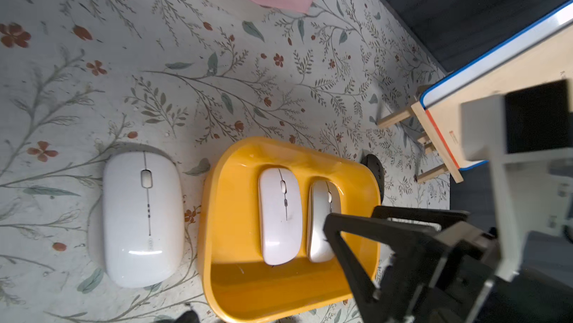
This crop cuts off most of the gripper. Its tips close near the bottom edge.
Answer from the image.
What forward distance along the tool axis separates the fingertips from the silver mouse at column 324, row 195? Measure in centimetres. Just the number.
23.0
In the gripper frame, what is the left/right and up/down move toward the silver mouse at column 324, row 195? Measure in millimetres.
17 right, 72 down
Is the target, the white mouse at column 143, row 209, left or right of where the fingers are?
left
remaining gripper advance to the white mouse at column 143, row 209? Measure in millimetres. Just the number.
102
